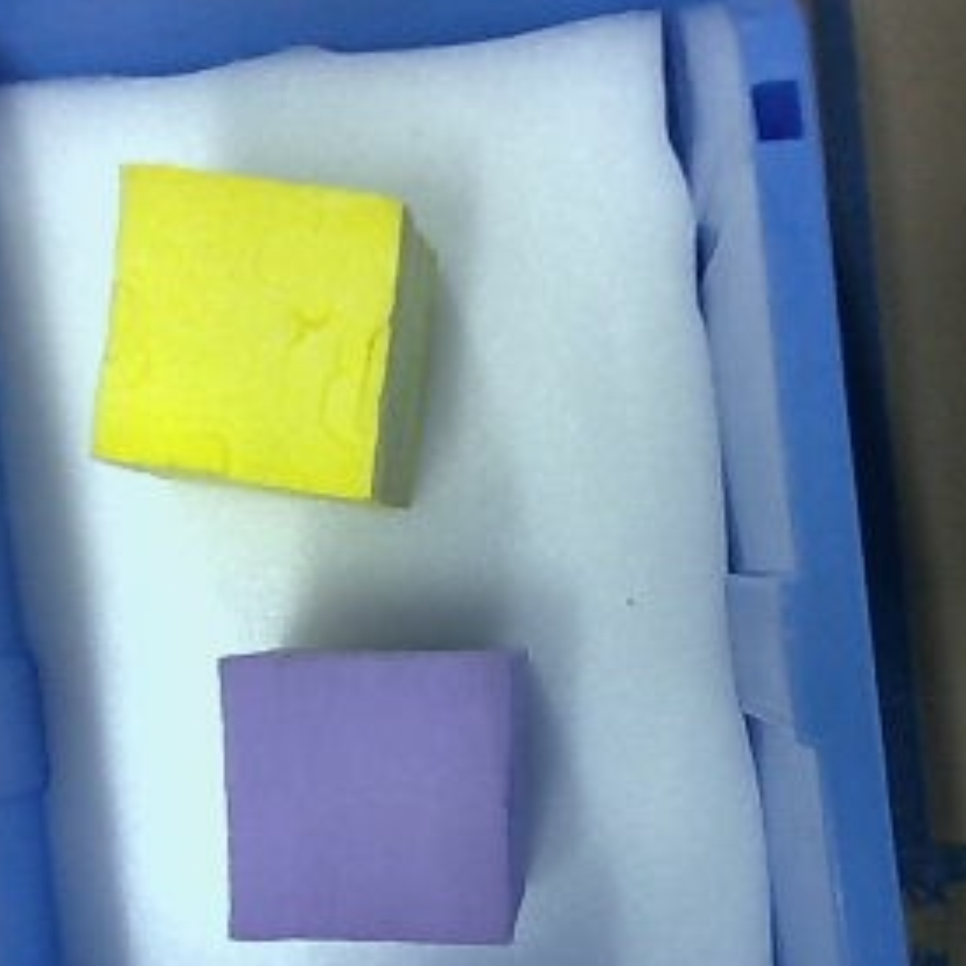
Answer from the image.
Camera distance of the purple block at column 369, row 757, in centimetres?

Approximately 33.0 centimeters.

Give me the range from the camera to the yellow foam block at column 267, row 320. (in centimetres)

Approximately 32.8 centimeters.

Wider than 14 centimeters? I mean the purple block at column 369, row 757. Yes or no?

No.

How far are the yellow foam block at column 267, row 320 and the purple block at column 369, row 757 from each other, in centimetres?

Approximately 9.1 centimeters.

